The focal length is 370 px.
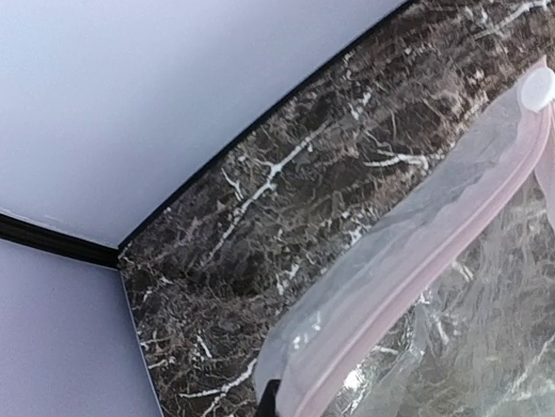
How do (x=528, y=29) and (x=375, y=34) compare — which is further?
(x=375, y=34)

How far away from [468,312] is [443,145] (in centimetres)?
19.5

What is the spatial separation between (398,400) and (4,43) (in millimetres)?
611

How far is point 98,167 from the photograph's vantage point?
530 millimetres

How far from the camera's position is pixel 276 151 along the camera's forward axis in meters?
0.529

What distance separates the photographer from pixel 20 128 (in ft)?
1.359

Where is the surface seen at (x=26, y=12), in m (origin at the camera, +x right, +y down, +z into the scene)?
(-0.289, -0.222, 0.308)

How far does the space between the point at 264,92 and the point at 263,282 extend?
289mm

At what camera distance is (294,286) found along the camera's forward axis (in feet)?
1.486

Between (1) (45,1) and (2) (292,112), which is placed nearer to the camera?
(1) (45,1)

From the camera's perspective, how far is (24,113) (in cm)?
40.1

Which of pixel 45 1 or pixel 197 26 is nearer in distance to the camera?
pixel 45 1

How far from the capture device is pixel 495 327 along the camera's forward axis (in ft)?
1.058

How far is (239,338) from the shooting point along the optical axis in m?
0.470

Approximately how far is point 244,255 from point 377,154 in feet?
0.734

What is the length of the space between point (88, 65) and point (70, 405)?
471mm

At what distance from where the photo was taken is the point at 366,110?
18.55 inches

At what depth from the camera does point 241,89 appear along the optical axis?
0.535 m

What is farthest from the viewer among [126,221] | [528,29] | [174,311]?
[126,221]

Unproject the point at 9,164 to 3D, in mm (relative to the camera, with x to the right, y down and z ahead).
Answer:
(-402, -63, 444)

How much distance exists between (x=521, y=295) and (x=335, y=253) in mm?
223

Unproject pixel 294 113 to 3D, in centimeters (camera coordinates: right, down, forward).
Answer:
(2.5, -14.0, 53.3)

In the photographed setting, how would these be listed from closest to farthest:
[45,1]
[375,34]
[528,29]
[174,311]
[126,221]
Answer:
[45,1]
[528,29]
[375,34]
[174,311]
[126,221]
